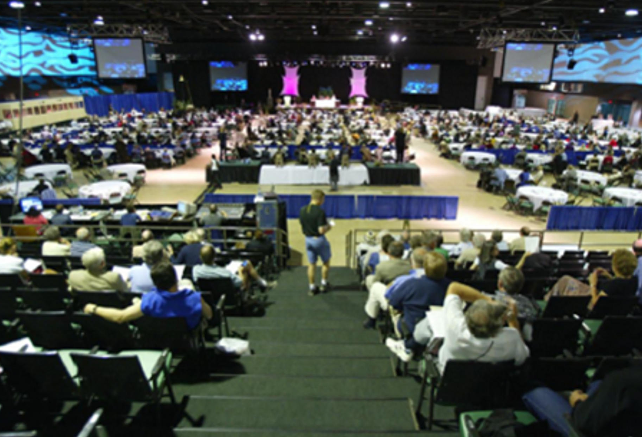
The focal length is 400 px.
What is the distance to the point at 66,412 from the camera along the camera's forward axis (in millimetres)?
2866

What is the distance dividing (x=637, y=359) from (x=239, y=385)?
8.83 feet

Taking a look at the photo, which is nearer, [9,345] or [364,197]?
[9,345]

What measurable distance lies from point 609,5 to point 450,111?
21.8 meters

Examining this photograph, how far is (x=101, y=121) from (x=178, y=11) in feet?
28.3

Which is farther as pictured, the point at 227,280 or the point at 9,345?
the point at 227,280

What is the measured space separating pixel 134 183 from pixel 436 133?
15.7 metres

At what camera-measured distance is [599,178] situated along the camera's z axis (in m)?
13.0

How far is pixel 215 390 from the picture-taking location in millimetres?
3198

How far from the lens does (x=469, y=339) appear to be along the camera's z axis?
260 centimetres

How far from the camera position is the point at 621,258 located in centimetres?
399

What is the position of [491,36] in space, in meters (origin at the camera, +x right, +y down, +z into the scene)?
(8.98, -9.57, 20.91)

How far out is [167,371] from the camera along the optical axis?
9.25 feet

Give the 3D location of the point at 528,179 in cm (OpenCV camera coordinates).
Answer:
(664, -126, 1273)

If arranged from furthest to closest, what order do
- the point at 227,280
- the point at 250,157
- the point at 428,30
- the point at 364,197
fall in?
the point at 428,30
the point at 250,157
the point at 364,197
the point at 227,280

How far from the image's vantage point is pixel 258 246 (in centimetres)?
637

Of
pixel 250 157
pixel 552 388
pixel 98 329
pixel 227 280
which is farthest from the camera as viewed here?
pixel 250 157

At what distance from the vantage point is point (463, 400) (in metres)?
2.69

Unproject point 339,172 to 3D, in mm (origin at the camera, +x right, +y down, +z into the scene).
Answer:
(668, -1653, 14395)

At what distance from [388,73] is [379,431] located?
38761 millimetres

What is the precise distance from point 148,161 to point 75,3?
297 inches

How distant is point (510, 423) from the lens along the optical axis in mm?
2175

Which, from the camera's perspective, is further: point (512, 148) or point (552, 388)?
point (512, 148)
